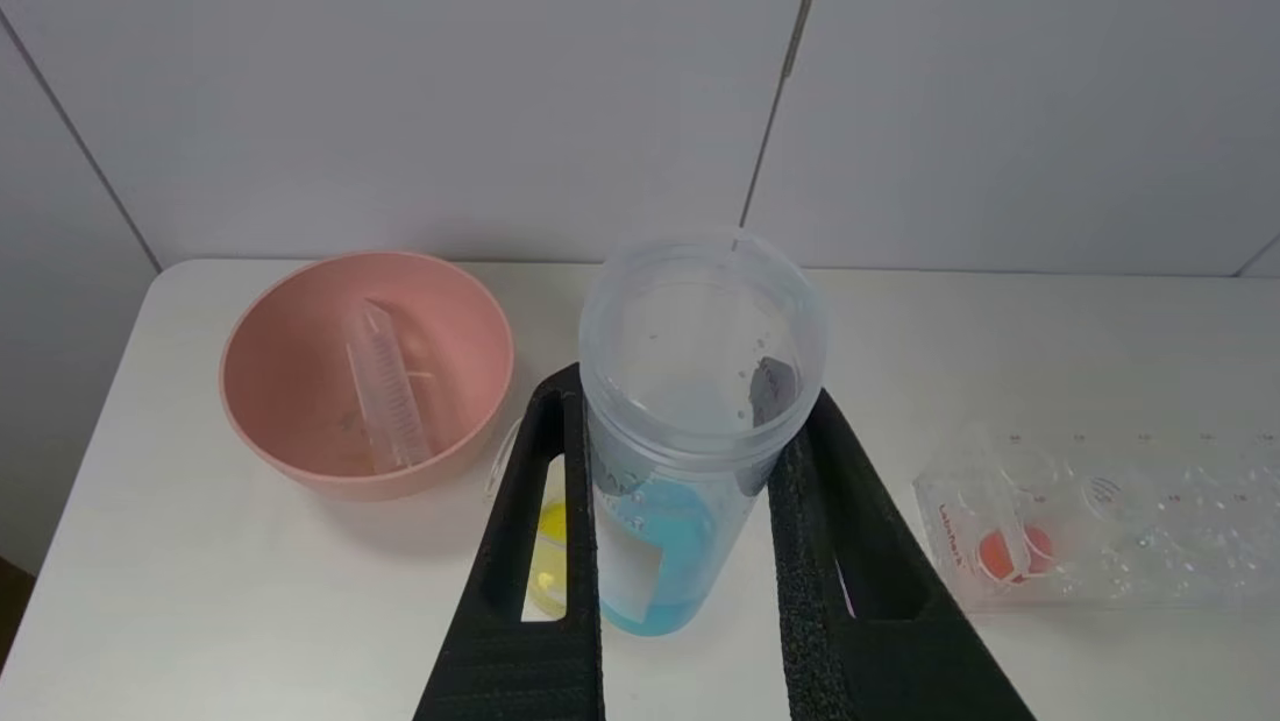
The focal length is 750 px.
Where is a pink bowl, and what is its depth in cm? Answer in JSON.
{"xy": [288, 391], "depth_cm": 43.0}
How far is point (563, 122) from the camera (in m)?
0.437
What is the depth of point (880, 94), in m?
0.430
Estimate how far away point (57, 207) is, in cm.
46.4
